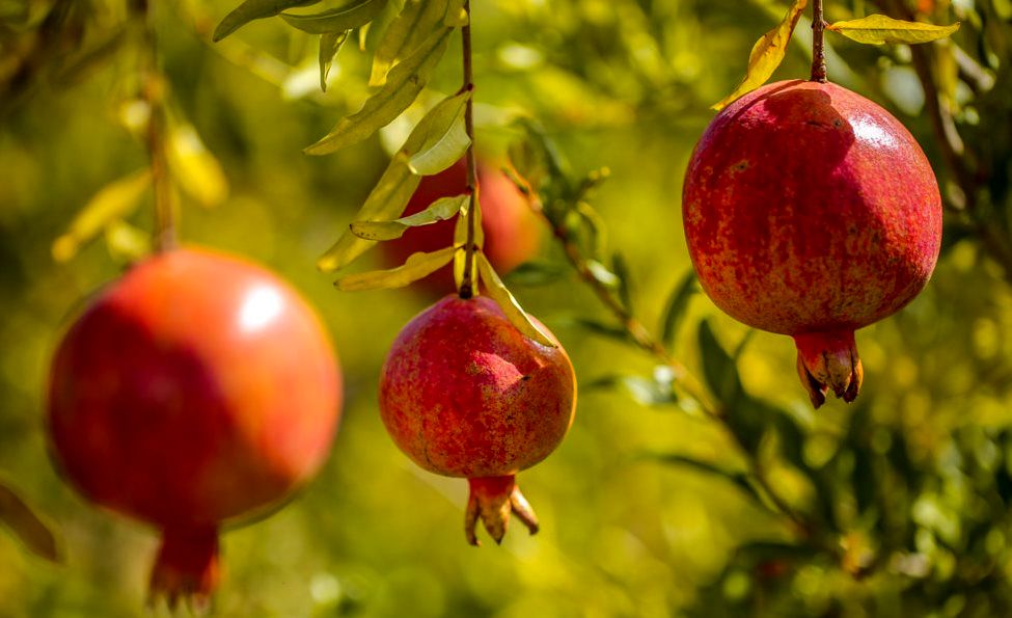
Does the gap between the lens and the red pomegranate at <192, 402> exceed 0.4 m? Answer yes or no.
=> Yes.
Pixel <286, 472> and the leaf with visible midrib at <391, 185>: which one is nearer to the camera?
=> The leaf with visible midrib at <391, 185>.
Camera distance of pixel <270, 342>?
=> Approx. 0.582 m.
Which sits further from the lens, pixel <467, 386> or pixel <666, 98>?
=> Pixel <666, 98>.
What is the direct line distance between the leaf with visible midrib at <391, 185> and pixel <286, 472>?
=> Approx. 0.195 m.
